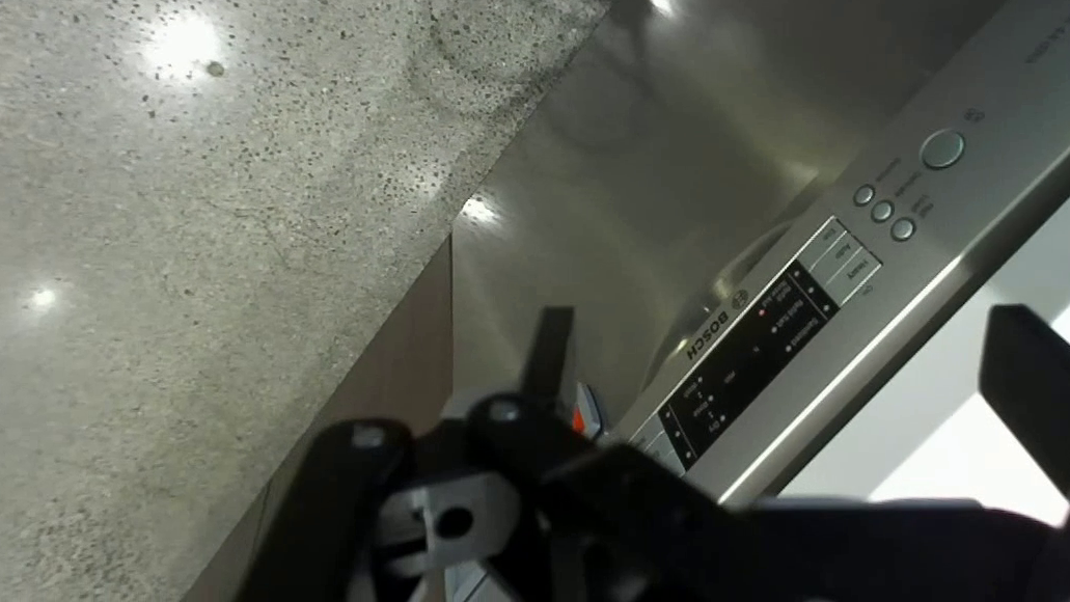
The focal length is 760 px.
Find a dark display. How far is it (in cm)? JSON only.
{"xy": [782, 323], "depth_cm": 39.8}
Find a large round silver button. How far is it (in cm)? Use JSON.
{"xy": [942, 146], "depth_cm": 37.1}
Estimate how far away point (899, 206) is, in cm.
37.5
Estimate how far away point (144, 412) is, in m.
1.167
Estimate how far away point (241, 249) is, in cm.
109.0
